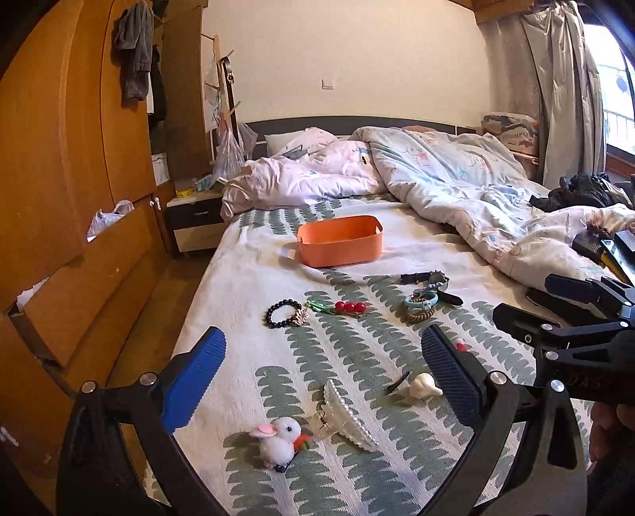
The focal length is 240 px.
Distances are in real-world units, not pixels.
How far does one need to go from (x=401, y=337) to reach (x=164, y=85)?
200.0cm

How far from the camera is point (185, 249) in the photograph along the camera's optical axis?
153.4 cm

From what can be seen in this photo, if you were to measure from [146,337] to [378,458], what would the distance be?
112.0 cm

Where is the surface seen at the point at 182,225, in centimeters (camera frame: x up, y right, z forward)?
(21.9, -91.1, 145.1)

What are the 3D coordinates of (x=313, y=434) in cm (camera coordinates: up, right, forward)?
(-20.1, -0.6, 22.8)

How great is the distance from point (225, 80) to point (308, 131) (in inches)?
24.13

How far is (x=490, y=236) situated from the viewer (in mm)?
510

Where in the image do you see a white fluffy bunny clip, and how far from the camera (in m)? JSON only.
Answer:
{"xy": [279, 434], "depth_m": 0.198}

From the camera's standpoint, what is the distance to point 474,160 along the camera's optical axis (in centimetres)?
117.5

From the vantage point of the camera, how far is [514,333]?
0.344 ft

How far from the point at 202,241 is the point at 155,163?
68.3 cm

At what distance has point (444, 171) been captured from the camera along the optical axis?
114.2cm

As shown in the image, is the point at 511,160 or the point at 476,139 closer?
the point at 511,160

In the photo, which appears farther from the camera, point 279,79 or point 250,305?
point 279,79

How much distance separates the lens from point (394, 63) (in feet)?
4.663

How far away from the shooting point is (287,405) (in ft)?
0.861

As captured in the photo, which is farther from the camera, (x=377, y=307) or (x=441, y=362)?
(x=377, y=307)

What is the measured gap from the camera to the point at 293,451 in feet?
0.629
